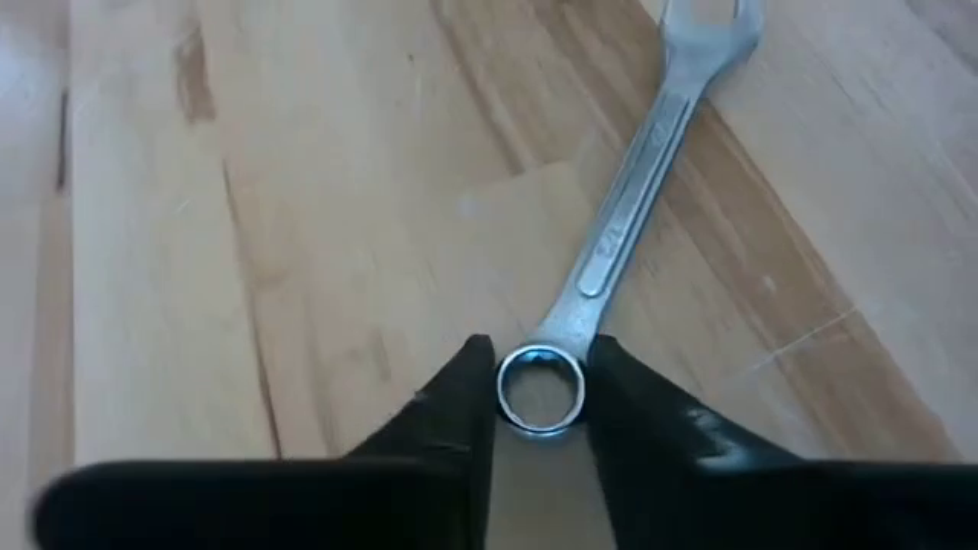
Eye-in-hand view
How far ahead along the tool axis is the silver wrench located at (619, 228) from the TCP in mm? Answer in a sentence.
Answer: To be level with the silver wrench located at (619, 228), the gripper must still advance 10 millimetres.
On which side, left or right, of the fingers is the silver wrench located at (619, 228)? Answer in a sentence.
Answer: Relative to my fingers, the silver wrench located at (619, 228) is on my right.
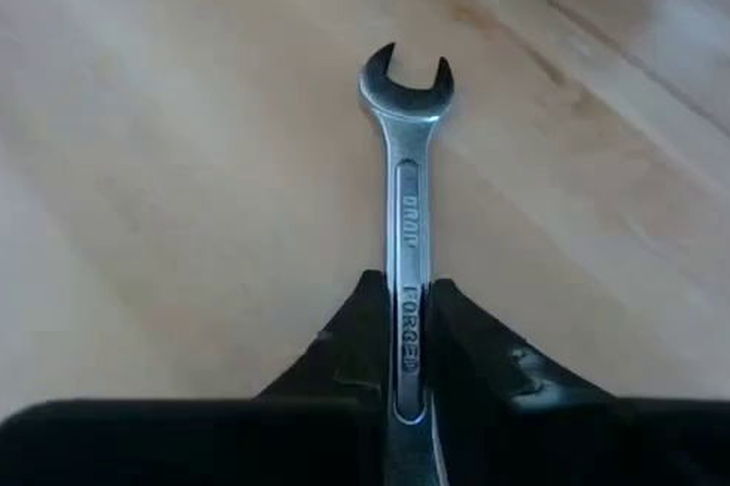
How far ahead along the tool axis is the silver wrench located at (404, 173) from the TCP in mm? Answer in a sentence.
Answer: To be level with the silver wrench located at (404, 173), the gripper must still advance 7 millimetres.
